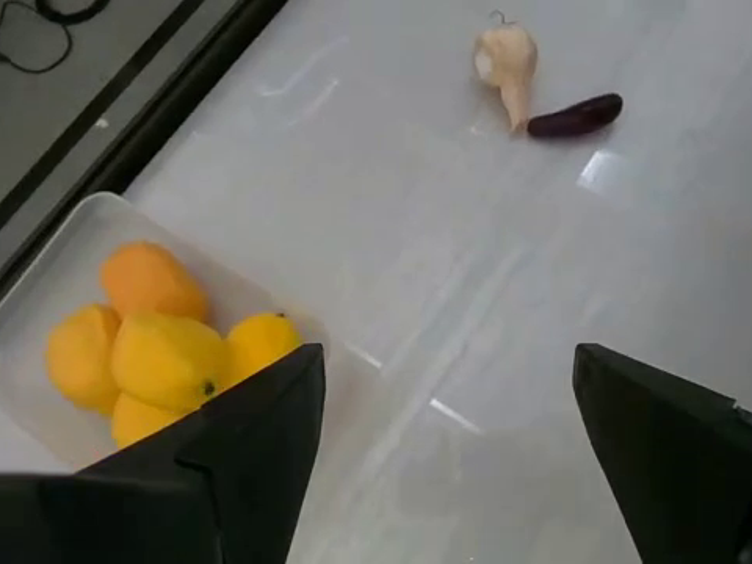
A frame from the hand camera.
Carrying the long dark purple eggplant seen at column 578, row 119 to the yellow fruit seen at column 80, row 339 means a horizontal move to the left in the frame.
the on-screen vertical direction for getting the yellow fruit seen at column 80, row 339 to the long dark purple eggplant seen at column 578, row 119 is up
